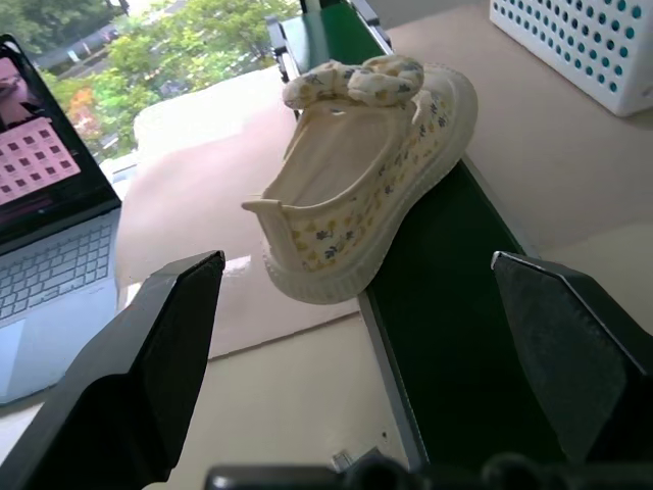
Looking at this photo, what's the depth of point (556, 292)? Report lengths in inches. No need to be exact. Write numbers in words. three inches
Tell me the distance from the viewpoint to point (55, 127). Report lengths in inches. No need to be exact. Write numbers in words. seventeen inches
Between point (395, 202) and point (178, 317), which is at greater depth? point (395, 202)
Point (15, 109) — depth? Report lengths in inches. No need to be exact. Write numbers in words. seventeen inches
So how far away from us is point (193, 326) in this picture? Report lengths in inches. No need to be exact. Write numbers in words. three inches
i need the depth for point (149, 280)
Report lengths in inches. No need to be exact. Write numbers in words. three inches
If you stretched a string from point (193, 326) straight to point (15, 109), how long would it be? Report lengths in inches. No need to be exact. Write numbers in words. nineteen inches
